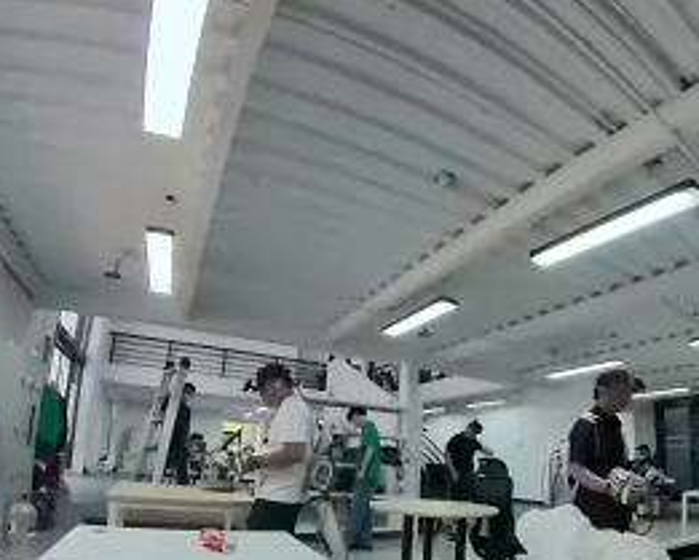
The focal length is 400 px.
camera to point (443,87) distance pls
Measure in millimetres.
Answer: Approximately 2103 millimetres.
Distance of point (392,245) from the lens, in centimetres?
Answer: Roughly 358.9 centimetres.
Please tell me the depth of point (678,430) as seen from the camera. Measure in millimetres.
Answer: 4780 millimetres from the camera.
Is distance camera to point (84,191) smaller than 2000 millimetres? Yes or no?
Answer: no
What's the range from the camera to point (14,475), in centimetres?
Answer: The camera is 286.9 centimetres from point (14,475).
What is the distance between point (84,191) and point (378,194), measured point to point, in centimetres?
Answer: Somewhere around 223.4 centimetres.
